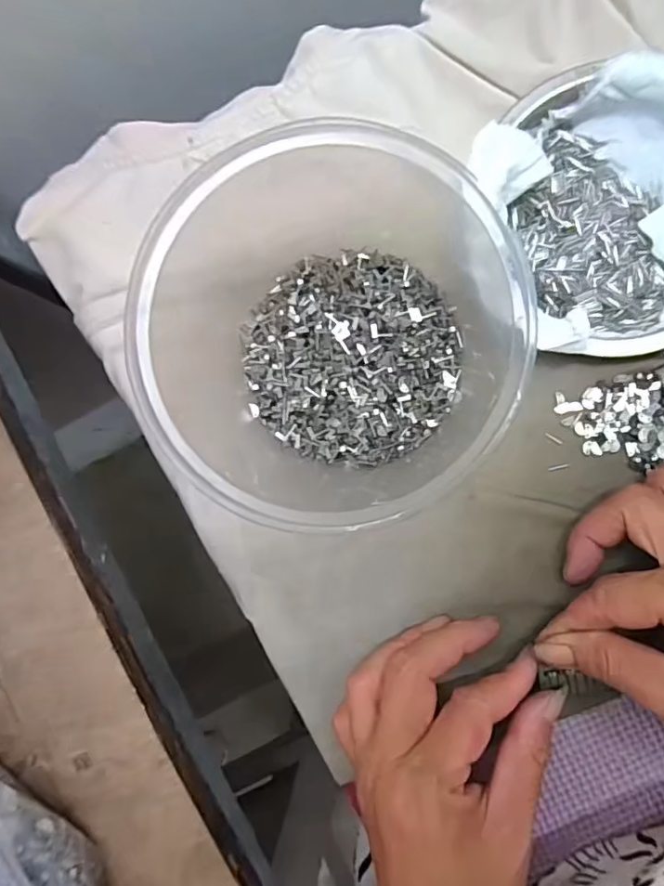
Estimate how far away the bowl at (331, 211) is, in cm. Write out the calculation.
Endpoints: (124, 323), (536, 323)
Physical span ≈ 16.6 cm
Span in the image = 536 - 124 = 412 px
Focal length ≈ 550 px
Depth = focal length · physical span / span in the image = 550 · 16.6 / 412 = 22.2 cm
